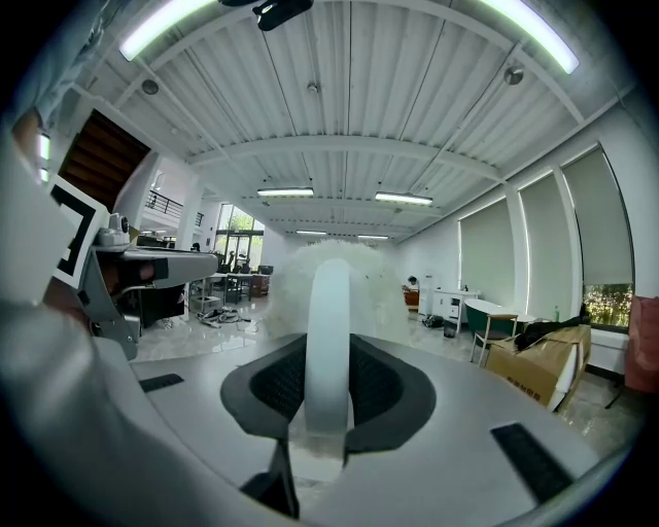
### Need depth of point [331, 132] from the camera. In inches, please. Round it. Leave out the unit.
69

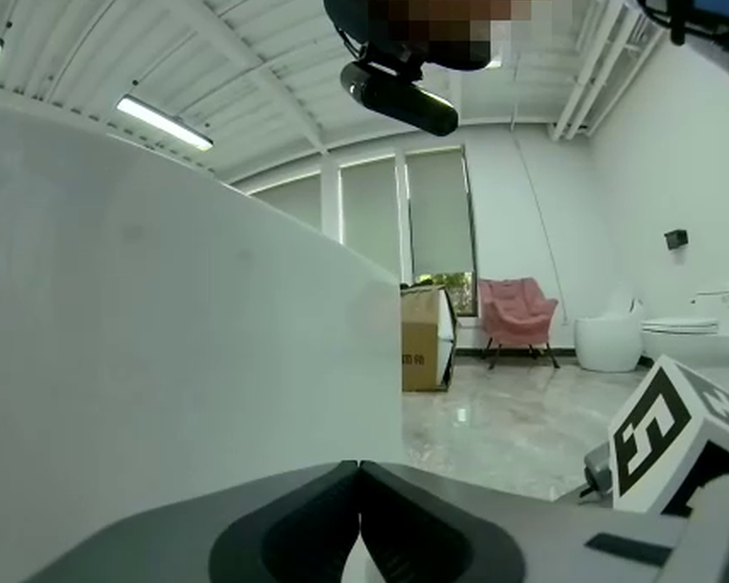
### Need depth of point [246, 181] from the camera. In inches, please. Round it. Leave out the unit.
148

